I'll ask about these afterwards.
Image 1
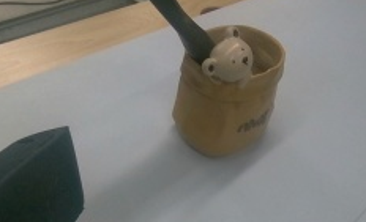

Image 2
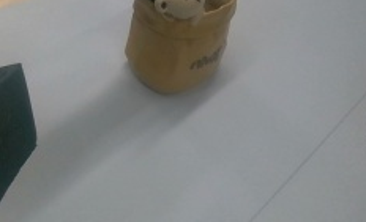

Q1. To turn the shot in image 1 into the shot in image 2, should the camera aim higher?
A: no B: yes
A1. A: no

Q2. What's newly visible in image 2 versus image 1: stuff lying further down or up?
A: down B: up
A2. A: down

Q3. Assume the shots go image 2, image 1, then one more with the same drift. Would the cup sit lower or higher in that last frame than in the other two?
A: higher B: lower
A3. B: lower

